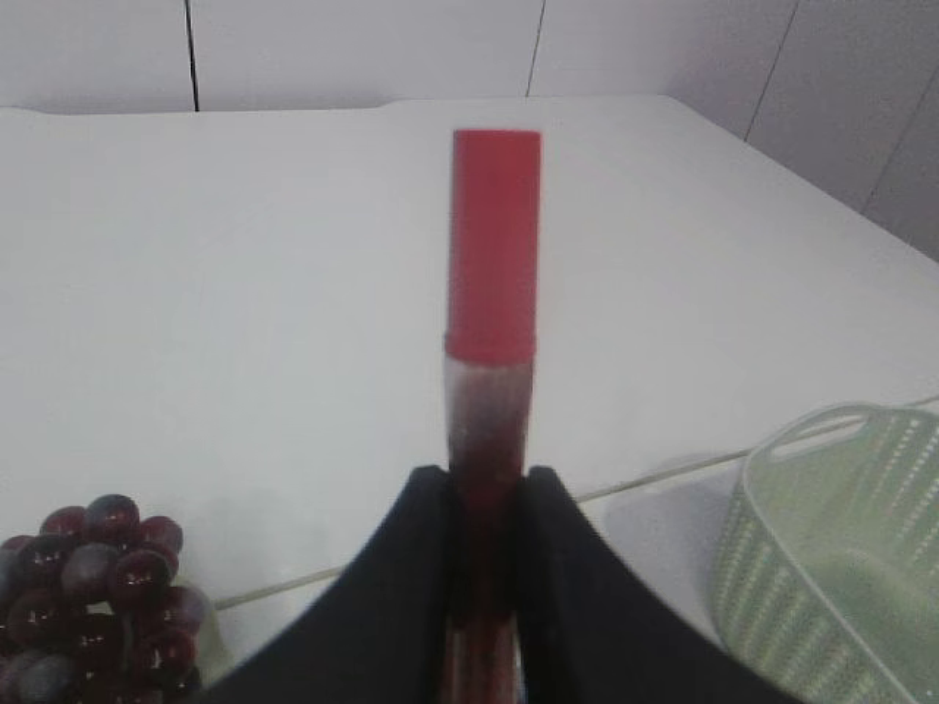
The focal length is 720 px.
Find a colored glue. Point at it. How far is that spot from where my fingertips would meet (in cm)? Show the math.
Where the fingertips would meet: at (483, 518), depth: about 12.0 cm
Colored glue: at (492, 295), depth: about 9.6 cm
Ahead = object depth - fingertip depth = 9.6 - 12.0 = -2.4 cm
Right of the fingertips: about 0.1 cm
Down from the fingertips: about -3.6 cm
Distance = sqrt(ahead^2 + right^2 + down^2) = sqrt((-2.4)^2 + 0.1^2 + (-3.6)^2) = 4.3 cm
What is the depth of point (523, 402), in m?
0.101
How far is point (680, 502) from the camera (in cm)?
41.0
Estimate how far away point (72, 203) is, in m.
0.580
